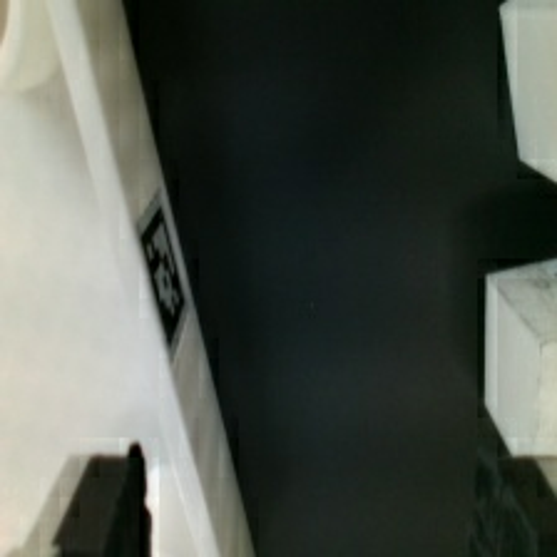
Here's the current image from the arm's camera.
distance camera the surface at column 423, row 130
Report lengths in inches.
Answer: 5.2 inches
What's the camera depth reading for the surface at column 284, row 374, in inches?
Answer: 5.8 inches
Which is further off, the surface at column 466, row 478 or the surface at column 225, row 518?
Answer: The surface at column 466, row 478
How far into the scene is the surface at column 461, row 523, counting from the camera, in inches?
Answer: 6.4 inches
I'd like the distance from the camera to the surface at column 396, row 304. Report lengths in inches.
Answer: 5.6 inches
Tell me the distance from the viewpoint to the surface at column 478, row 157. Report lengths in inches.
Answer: 5.3 inches
